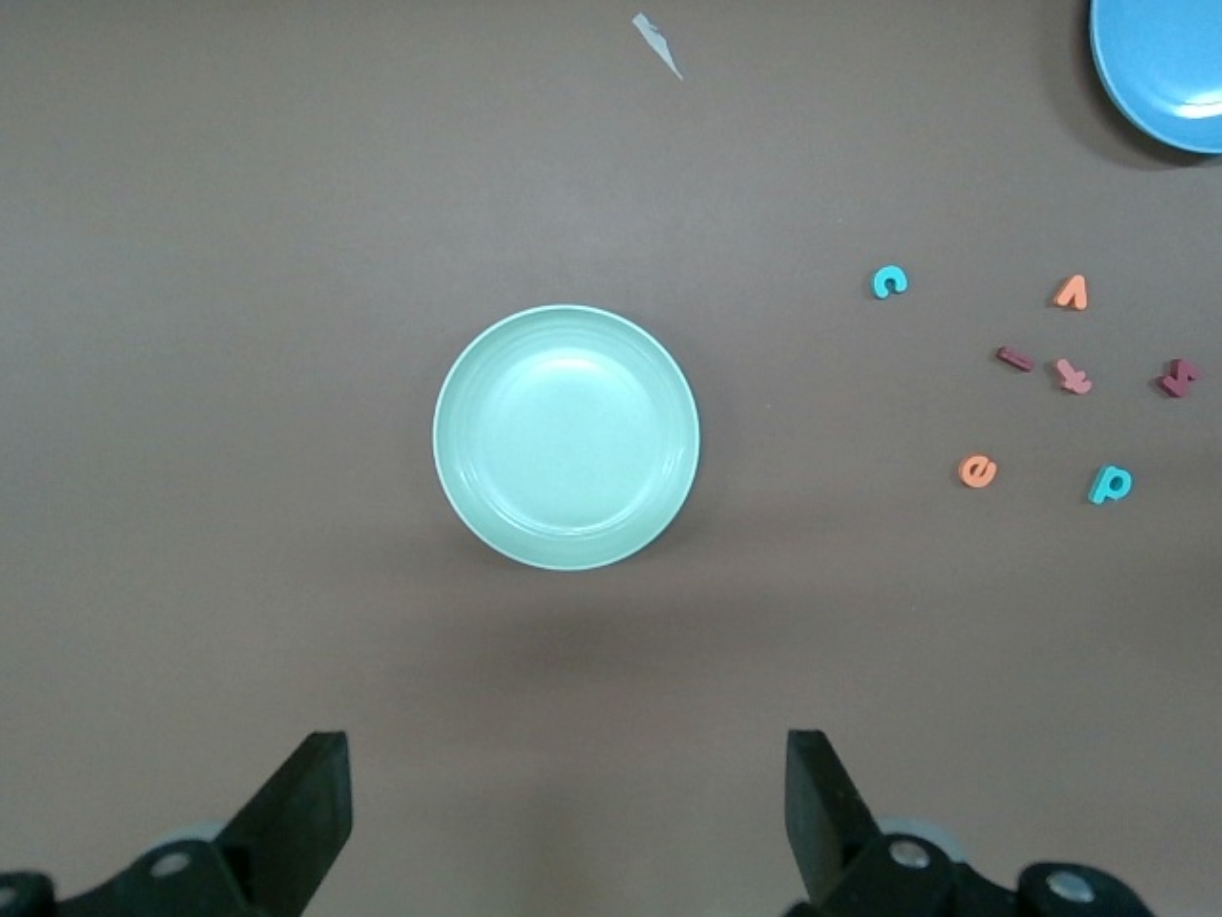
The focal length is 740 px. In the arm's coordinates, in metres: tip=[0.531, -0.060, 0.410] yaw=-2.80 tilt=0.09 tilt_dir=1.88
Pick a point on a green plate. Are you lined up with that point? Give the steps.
Green plate: pixel (566, 425)
Going straight down, the gripper lands at: (605, 454)
Gap right in the picture ≈ -0.030 m
Gap up in the picture ≈ 0.023 m
Picture right, in the arm's axes = (cos(yaw), sin(yaw)) = (cos(-2.80), sin(-2.80)) = (-0.942, -0.335)
Picture up, in the arm's axes = (-sin(yaw), cos(yaw)) = (0.335, -0.942)
Move = gap right × picture right + gap up × picture up = -0.030 × (-0.942, -0.335) + 0.023 × (0.335, -0.942) = (0.036, -0.012) m
Goal = tip + move = (0.531, -0.060) + (0.036, -0.012) = (0.567, -0.072) m
Length of the move = √(0.036² + (-0.012)²) = 0.038 m
Lined up (within 0.02 m)? 0.038 ≥ 0.02, so no
